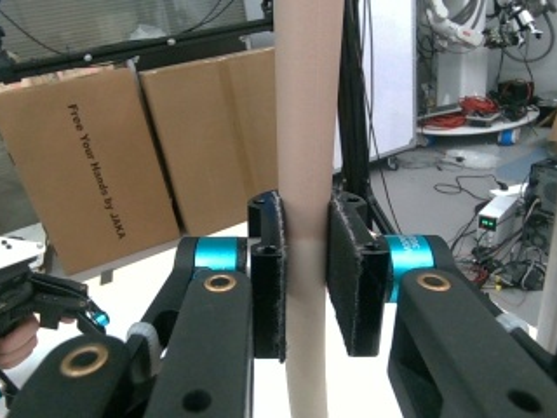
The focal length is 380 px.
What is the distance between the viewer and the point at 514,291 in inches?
55.03

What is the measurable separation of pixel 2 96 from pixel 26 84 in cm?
17.8

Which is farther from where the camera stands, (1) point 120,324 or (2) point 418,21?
(2) point 418,21

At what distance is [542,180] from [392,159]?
1251 mm

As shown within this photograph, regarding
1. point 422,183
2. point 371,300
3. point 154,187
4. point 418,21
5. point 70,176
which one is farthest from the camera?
point 418,21

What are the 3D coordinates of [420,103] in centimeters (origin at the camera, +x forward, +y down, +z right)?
(290.0, -79.9, 107.2)

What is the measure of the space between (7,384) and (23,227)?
2.714 meters

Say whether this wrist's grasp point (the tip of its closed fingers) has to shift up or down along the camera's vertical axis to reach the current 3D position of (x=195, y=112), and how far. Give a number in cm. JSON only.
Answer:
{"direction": "up", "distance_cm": 48.6}

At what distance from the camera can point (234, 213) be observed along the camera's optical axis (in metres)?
2.141

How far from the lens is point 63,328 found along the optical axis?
21.13 inches

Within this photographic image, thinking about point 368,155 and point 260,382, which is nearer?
point 260,382

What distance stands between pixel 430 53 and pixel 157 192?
7.347 ft

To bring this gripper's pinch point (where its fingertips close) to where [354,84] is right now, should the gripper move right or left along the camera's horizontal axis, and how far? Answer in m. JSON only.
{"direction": "right", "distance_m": 0.270}

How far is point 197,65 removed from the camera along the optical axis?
179.7cm

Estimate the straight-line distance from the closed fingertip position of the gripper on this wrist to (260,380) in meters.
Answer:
0.342

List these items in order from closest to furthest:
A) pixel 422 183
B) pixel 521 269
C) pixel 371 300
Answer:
1. pixel 371 300
2. pixel 521 269
3. pixel 422 183

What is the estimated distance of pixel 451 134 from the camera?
2.694 metres

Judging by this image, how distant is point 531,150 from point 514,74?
934mm

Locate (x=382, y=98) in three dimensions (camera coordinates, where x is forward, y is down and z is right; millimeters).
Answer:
(2414, -700, 652)

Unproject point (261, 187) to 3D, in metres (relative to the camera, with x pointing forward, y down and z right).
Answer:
(2.163, -0.124, -0.097)

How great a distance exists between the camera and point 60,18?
230.5 centimetres

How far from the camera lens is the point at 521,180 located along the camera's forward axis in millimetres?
2158

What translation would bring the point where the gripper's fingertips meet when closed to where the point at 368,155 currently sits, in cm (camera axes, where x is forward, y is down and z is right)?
(143.1, -22.1, 35.5)

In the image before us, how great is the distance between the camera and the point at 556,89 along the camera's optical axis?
114.16 inches

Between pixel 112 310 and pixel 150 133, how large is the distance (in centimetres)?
151.3

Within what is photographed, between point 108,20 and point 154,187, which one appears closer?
point 154,187

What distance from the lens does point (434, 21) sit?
8.041 feet
